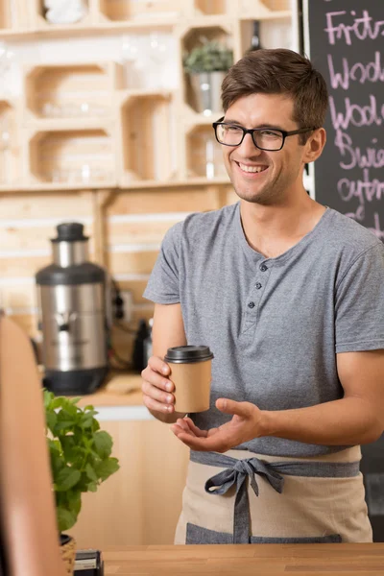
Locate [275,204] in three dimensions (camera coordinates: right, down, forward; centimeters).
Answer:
(16, -16, 153)

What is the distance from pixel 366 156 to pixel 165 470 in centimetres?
128

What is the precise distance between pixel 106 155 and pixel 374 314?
2.00 metres

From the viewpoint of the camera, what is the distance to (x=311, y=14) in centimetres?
256

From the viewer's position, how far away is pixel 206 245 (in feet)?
5.32

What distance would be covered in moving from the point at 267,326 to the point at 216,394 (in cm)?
17

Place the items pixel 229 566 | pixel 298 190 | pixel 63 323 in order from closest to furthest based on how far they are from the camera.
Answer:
1. pixel 229 566
2. pixel 298 190
3. pixel 63 323

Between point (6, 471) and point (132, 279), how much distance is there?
272 centimetres

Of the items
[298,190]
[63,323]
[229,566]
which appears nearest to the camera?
[229,566]

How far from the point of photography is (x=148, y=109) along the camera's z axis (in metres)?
3.22

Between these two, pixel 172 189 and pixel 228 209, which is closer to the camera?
pixel 228 209

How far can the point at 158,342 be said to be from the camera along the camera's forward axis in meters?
1.65

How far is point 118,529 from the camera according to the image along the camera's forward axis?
276 centimetres

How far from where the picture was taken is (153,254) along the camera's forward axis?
326cm

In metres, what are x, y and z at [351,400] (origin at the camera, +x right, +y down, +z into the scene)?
(0.29, 0.21, 1.43)

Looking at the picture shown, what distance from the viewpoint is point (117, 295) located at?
320 centimetres

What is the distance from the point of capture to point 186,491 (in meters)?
1.60

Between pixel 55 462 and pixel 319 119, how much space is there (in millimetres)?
880

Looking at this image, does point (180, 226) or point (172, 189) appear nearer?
point (180, 226)

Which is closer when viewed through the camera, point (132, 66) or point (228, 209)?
point (228, 209)

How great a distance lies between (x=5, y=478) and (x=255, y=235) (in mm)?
1086

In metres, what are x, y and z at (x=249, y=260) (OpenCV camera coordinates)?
(0.11, -0.05, 1.56)

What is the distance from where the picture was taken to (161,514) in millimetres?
2744
